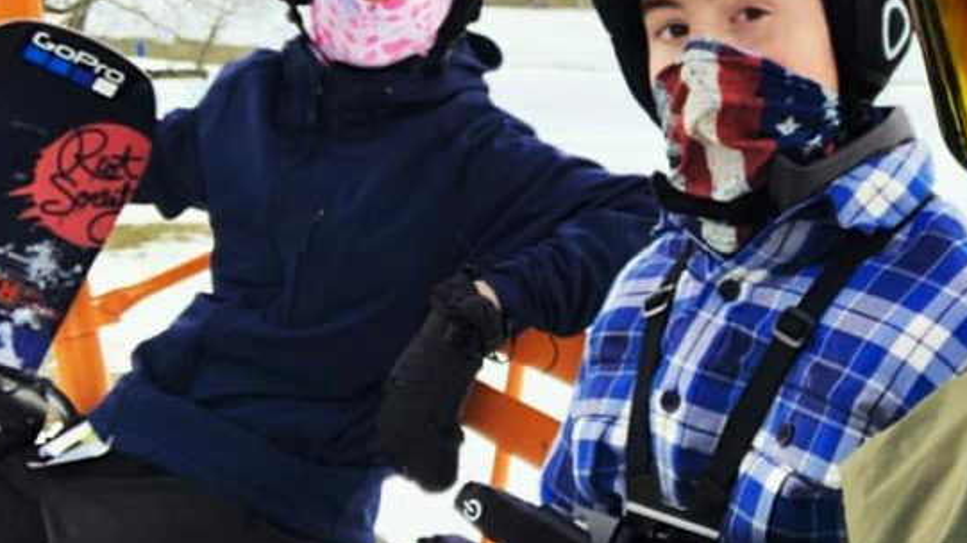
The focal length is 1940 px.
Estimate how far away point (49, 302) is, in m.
2.131
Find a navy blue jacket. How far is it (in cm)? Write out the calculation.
Pixel: (349, 267)
Opposite edges: (134, 454), (510, 116)
Size in pixels = sqrt((510 - 134)**2 + (454 - 116)**2) = 506 px
True size ~ 50.6 cm
Depth = focal length * true size / size in pixels = 1940 * 50.6 / 506 = 194.0 cm
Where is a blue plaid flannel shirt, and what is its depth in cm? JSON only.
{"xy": [828, 381], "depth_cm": 142.8}
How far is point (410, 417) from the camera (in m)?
1.765
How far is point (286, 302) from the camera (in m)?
1.946
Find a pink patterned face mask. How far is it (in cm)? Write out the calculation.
Pixel: (378, 20)
Opposite edges: (308, 22), (451, 8)
Size in pixels = sqrt((451 - 308)**2 + (22 - 8)**2) = 144 px
True size ~ 14.8 cm
Depth = focal length * true size / size in pixels = 1940 * 14.8 / 144 = 199.4 cm
